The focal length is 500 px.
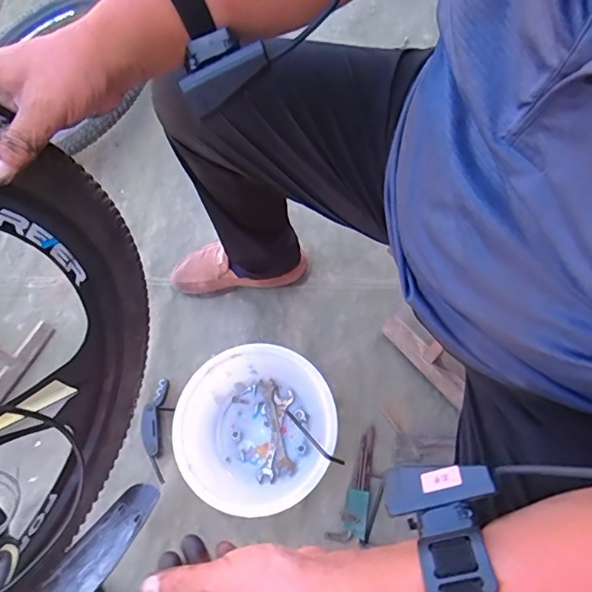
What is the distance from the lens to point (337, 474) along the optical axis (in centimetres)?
78.7

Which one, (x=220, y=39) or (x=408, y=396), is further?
(x=408, y=396)

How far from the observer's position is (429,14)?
42.43 inches

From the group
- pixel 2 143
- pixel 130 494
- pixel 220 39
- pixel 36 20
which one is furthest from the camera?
pixel 36 20

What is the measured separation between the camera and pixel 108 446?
595 mm

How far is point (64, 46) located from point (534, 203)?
1.019 feet

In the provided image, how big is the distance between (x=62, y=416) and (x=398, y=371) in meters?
0.509

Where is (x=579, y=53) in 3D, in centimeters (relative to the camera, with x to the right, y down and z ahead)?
(10.7, -9.1, 18.7)

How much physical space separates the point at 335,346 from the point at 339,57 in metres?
0.512

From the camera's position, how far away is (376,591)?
10.56 inches

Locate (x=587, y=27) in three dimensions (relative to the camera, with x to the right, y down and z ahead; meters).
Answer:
(0.107, -0.099, 0.184)

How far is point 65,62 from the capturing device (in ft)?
1.083

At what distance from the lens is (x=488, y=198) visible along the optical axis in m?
0.279

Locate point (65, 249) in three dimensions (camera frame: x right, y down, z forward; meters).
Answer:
(-0.208, -0.042, 0.449)

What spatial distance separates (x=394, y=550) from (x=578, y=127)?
0.240 metres

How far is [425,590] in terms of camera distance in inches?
10.26

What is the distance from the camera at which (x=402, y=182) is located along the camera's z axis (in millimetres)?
375

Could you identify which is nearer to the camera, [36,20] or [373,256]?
[373,256]

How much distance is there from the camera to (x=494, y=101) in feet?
0.789

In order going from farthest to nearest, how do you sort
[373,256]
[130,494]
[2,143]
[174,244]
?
[174,244]
[373,256]
[130,494]
[2,143]

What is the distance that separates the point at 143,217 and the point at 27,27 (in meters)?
0.688

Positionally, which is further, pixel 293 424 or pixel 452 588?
pixel 293 424

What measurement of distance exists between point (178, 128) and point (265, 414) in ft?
1.612
